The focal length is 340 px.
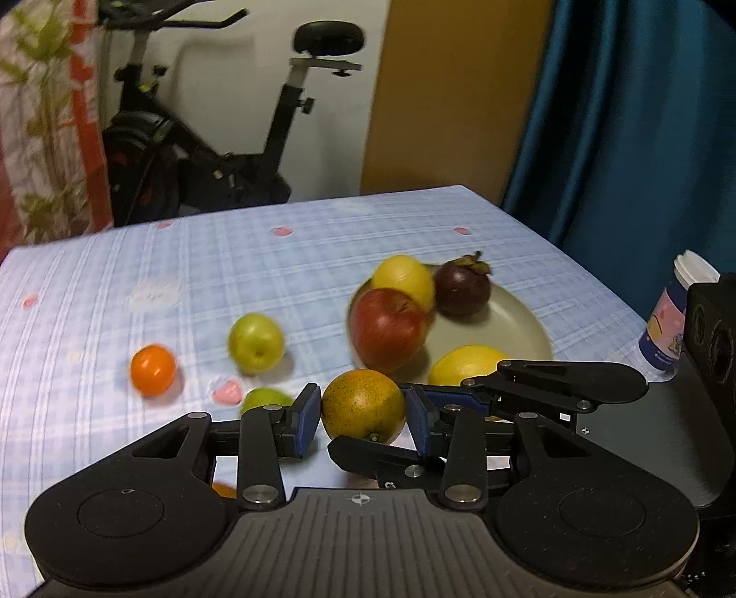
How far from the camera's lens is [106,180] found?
847mm

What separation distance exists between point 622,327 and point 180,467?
0.502m

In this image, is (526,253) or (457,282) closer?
(457,282)

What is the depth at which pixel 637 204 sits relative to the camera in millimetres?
406

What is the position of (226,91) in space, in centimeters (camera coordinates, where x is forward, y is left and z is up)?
(102.4, 50.5, 82.1)

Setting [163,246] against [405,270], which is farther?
[163,246]

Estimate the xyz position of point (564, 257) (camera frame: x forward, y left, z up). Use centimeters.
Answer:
(49.2, -33.5, 8.8)

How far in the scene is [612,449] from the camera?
99mm

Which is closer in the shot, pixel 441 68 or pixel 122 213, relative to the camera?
pixel 441 68

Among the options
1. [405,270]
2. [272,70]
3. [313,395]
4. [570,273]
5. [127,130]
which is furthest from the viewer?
[272,70]

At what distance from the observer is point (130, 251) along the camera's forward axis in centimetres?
36.0

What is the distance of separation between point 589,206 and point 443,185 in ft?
1.014

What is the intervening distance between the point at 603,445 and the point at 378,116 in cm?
65.1

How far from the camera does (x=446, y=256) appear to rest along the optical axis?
43.1 centimetres

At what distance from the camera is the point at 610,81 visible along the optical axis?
384 mm

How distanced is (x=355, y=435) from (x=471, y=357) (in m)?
0.123

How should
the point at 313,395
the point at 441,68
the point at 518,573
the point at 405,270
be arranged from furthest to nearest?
the point at 441,68 → the point at 405,270 → the point at 313,395 → the point at 518,573

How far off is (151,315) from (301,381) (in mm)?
167

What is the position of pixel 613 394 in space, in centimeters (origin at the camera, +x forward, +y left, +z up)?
(12.4, -11.6, -3.9)

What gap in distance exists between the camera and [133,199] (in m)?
0.988

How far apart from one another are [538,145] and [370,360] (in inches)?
24.32

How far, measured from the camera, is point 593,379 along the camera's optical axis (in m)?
0.140

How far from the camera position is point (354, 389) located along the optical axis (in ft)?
0.470
